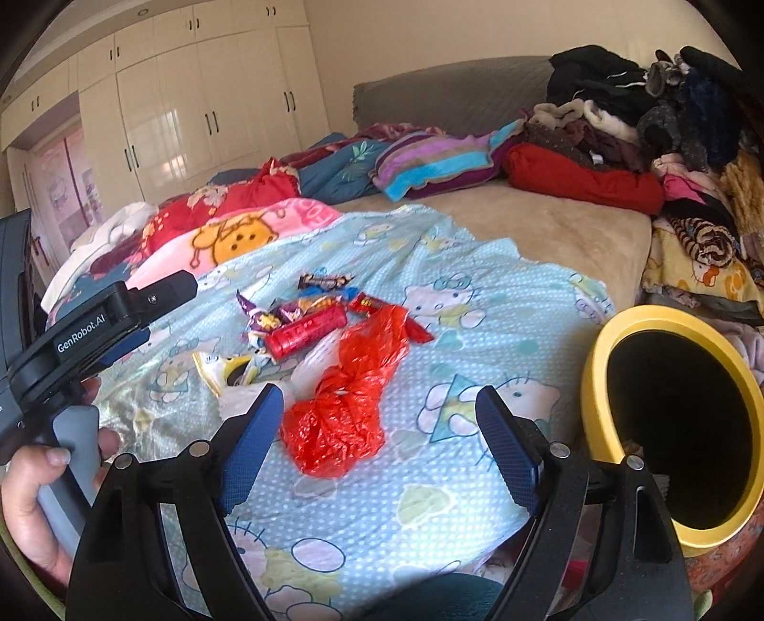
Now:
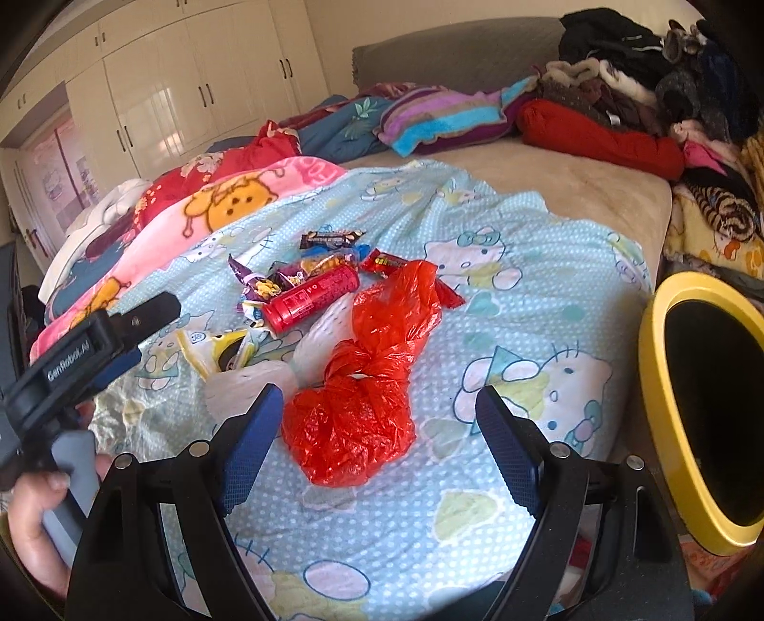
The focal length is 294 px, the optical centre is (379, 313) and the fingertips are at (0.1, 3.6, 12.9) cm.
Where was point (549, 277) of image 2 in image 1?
[509, 317]
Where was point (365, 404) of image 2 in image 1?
[345, 412]
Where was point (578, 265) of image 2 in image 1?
[538, 305]
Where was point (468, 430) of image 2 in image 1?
[428, 439]
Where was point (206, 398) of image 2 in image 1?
[217, 408]
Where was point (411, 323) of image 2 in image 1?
[384, 354]
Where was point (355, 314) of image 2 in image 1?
[341, 346]
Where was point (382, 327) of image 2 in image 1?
[362, 356]
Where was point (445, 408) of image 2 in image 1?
[410, 422]
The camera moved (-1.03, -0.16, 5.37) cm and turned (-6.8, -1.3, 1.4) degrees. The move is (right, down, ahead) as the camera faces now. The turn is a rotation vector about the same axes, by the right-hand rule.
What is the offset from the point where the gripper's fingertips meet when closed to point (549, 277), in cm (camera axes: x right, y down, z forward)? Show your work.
In image 1: (509, 317)
Lens distortion: too large to triangulate
Depth ≈ 23.9 cm
Right of the camera ≈ 15.8 cm
Down from the camera ≈ -3.4 cm
Offset = (right, down, depth) − fingertips = (15.8, -3.4, 23.9) − (0.1, 3.6, 12.9) = (15.7, -7.0, 11.0) cm
Is that point where the fingertips would close? no
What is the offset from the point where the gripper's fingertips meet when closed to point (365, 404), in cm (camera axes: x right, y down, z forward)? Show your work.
In image 1: (345, 412)
Lens distortion: too large to triangulate
Depth ≈ 14.4 cm
Right of the camera = (x − centre x) × depth / focal length = (365 − 379) × 14.4 / 294 = -0.7 cm
Down from the camera = (y − centre y) × depth / focal length = (404 − 313) × 14.4 / 294 = 4.5 cm
Offset = (right, down, depth) − fingertips = (-0.7, 4.5, 14.4) − (0.1, 3.6, 12.9) = (-0.8, 0.9, 1.5) cm
Is that point where the fingertips would close? maybe
